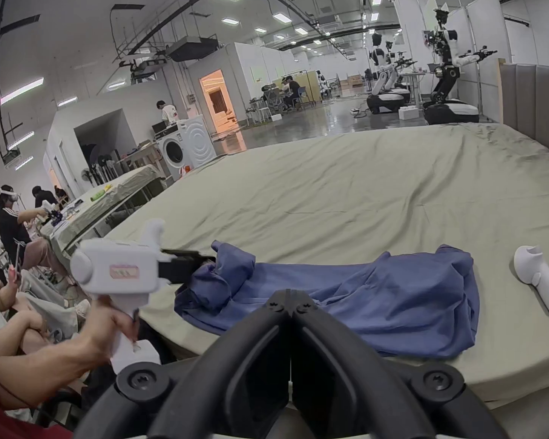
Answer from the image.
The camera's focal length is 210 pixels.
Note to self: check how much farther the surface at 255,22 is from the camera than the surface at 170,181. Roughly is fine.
246 cm
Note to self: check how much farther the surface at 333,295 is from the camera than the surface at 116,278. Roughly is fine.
8 cm
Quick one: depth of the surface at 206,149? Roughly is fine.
310 cm
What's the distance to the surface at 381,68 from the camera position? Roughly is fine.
281 cm
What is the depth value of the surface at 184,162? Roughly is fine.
290 cm
